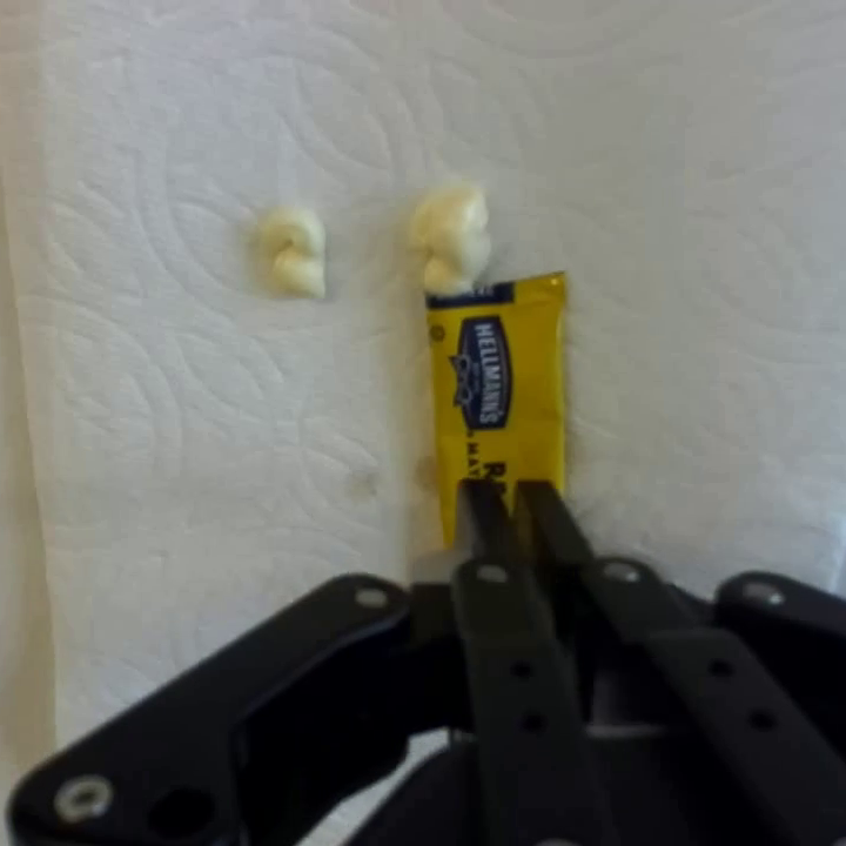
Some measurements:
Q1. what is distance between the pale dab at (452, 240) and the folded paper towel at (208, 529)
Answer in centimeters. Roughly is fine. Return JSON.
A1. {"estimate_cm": 9}

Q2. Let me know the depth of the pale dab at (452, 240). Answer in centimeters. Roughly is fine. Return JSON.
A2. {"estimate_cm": 17}

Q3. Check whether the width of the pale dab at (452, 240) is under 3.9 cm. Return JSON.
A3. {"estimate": true}

